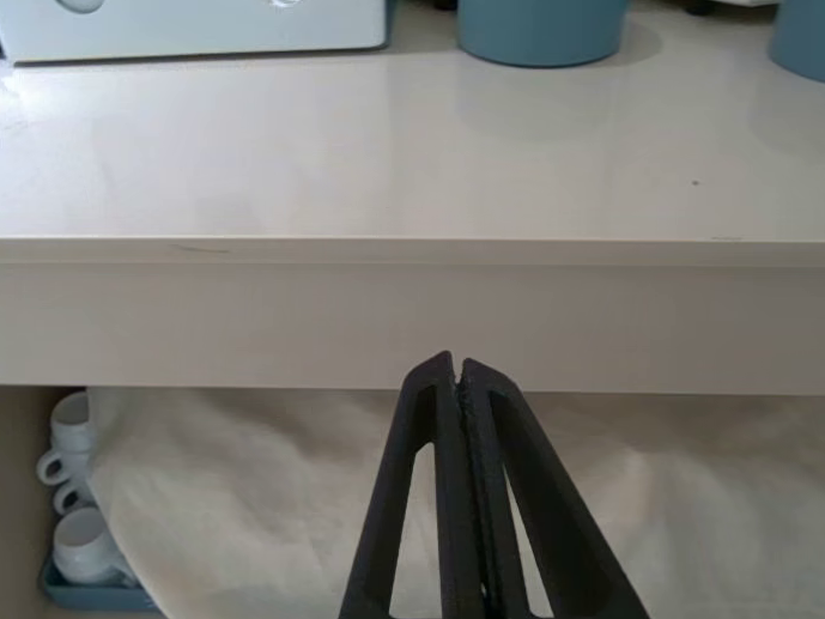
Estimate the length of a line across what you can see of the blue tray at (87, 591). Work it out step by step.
Physical span ≈ 10.8 cm
Endpoints: (40, 575), (142, 611)
Span in the image = √((142 - 40)² + (611 - 575)²) = 108 px
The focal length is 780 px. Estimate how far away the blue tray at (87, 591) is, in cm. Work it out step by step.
Depth = focal length × physical span / span in the image = 780 × 10.8 / 108 = 78.0 cm
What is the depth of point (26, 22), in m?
0.55
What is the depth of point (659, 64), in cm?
53.6
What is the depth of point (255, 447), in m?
0.71
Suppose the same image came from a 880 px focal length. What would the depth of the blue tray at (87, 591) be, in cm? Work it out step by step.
Depth = focal length × physical span / span in the image = 880 × 10.8 / 108 = 88.0 cm
